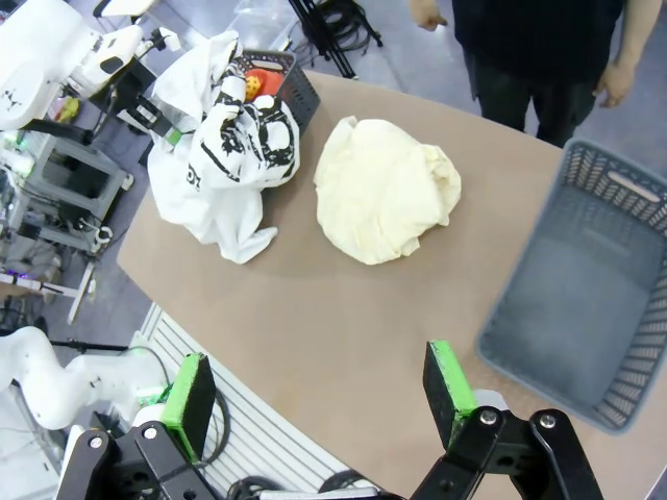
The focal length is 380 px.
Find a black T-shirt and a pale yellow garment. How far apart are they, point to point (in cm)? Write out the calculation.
Black T-shirt: pixel (543, 41), depth ≈ 51.1 cm
Pale yellow garment: pixel (388, 186), depth ≈ 54.1 cm
Difference across the image ≈ 39.7 cm
Depth difference = 54.1 - 51.1 = 3.0 cm
Distance = sqrt(difference across the image^2 + depth difference^2) = sqrt(39.7^2 + 3.0^2) = 39.8 cm
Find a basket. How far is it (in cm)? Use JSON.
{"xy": [575, 328], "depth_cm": 44.9}
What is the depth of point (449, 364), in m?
0.116
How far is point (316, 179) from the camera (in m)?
0.630
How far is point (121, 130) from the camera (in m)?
2.492
